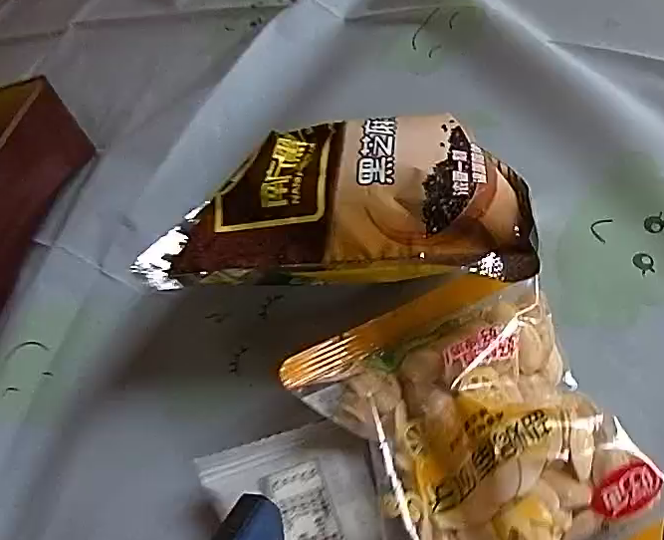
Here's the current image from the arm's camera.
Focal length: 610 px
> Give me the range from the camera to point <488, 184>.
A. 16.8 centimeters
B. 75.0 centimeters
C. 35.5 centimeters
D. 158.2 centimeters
A
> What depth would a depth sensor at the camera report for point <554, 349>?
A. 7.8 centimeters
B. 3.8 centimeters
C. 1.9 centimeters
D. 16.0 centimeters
D
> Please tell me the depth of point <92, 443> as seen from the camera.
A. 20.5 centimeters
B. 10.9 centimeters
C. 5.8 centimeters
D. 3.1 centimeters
A
